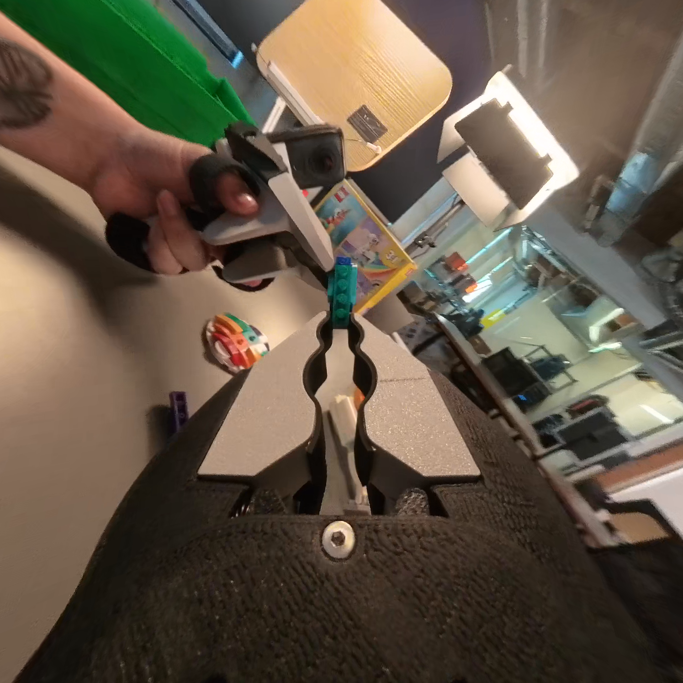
The 3D distance between the surface at <372, 492> and the surface at <251, 318> comes to 195 millimetres.
The 3D distance between the surface at <297, 128> and the surface at <275, 270> comes to 146 millimetres.
The 3D distance between the surface at <310, 511> and the surface at <657, 627> comes to 2164 millimetres.
Comparing how far the surface at <372, 492> and the surface at <639, 494> are from the camera, the nearer is the surface at <372, 492>.
Seen from the camera, the surface at <251, 318> lies at a depth of 290 millimetres.
Between the surface at <297, 128> and the surface at <310, 511>, the more distant from the lens is the surface at <297, 128>.
The distance between the lens and the surface at <275, 270> is 181 millimetres.
The picture puts the surface at <657, 627> at a depth of 1294 millimetres.
